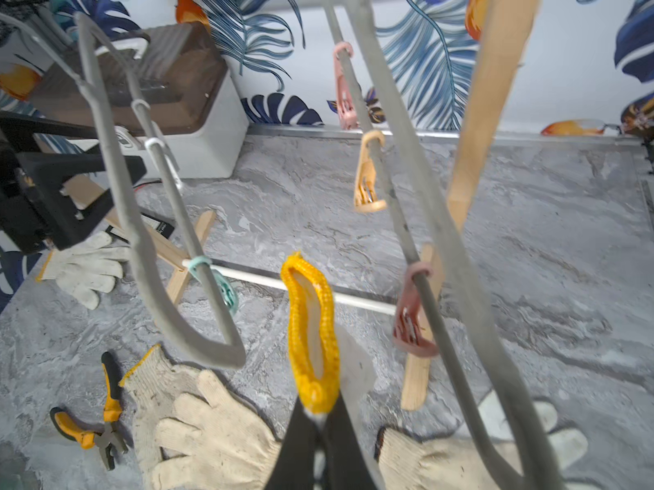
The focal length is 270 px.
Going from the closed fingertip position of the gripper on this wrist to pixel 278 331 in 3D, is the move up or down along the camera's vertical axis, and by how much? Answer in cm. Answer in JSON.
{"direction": "down", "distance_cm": 7.9}

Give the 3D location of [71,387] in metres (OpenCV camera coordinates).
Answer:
(-0.432, 0.225, 0.459)

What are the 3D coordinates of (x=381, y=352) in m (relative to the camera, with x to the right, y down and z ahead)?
(0.078, 0.144, 0.400)

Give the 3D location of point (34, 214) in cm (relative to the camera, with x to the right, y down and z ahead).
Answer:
(-23.0, -2.2, 21.0)

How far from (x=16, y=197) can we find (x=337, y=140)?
1.647ft

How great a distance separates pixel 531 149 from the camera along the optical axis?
50.2 centimetres

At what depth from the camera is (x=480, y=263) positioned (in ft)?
1.413

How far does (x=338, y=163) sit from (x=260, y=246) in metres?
0.224

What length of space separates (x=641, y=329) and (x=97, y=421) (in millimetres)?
781

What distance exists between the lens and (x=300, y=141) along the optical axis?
2.007 feet

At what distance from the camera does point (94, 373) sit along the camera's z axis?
18.22 inches

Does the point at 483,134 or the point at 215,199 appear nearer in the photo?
the point at 483,134

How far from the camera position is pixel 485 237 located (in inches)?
17.57

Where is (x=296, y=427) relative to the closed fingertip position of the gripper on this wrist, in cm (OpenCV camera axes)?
(-0.7, -0.4, -2.4)

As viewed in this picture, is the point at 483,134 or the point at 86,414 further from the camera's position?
the point at 86,414

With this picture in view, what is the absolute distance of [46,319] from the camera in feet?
1.728

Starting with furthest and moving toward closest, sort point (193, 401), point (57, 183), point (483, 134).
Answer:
point (193, 401) → point (57, 183) → point (483, 134)

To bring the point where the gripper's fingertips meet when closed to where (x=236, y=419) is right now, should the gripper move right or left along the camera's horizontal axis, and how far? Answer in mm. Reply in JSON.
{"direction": "left", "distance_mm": 125}

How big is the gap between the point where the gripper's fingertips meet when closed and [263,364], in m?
0.360

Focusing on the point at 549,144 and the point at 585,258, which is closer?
the point at 585,258

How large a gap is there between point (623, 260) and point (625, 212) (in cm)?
7.9

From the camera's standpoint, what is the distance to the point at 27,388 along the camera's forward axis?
47.2 cm

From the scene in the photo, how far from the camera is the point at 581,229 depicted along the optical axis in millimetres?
426

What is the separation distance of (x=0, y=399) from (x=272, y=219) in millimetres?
555

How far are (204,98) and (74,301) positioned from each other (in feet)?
1.473

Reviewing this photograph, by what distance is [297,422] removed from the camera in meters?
0.074

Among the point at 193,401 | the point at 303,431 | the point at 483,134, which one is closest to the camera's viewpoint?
the point at 303,431
